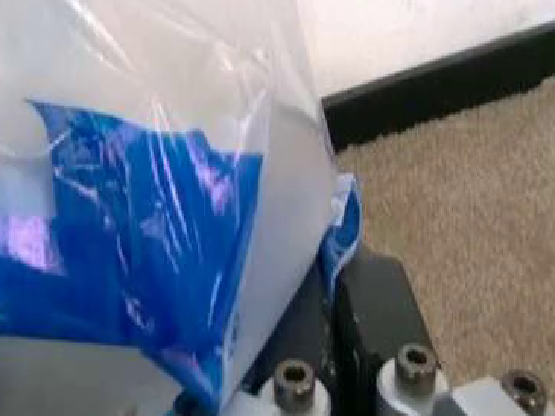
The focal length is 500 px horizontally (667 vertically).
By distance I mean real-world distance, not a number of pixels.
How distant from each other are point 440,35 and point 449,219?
5.22 inches

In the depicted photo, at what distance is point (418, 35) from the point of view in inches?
18.27

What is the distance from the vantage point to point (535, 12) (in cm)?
48.9

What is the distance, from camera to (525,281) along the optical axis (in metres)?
0.393

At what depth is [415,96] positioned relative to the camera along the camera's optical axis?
48.8cm

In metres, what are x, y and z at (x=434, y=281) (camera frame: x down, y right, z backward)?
(0.045, 0.126, -0.402)

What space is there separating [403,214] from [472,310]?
91mm

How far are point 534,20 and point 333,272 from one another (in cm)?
46.7

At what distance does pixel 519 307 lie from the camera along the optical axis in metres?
0.380

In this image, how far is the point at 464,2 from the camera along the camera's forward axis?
0.460 meters

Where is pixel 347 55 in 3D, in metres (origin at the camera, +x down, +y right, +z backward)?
(-0.103, 0.062, -0.454)

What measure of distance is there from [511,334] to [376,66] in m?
0.213

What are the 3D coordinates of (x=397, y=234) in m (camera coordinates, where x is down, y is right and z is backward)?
(0.018, 0.104, -0.433)

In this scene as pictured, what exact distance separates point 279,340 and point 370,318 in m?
0.020

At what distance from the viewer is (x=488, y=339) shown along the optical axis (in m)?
0.368

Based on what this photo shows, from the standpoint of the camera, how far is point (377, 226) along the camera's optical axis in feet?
1.443

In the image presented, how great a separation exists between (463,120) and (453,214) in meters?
0.101

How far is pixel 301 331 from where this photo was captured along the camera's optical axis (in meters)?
0.101
